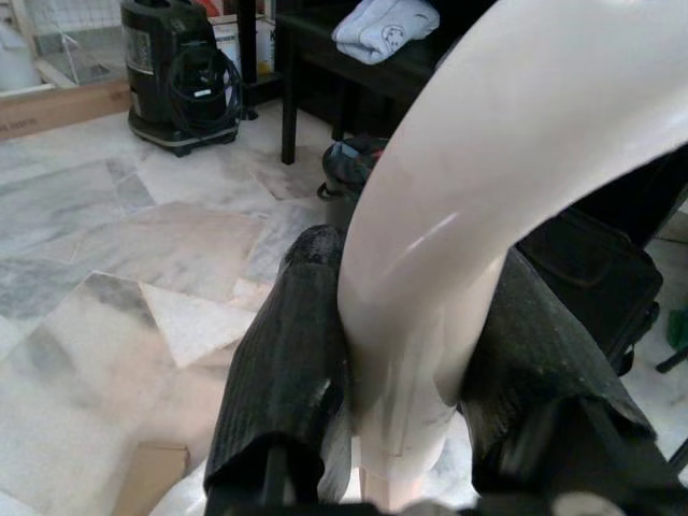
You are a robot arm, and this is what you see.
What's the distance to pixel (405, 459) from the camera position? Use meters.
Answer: 0.089 m.
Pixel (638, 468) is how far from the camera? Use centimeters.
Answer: 7.3 cm.
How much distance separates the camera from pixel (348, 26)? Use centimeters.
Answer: 103.7 cm.
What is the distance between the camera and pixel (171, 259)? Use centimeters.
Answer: 109.4 cm.
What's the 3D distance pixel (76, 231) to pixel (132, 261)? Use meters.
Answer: 0.195 m.
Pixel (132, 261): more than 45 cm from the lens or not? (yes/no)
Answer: Yes.
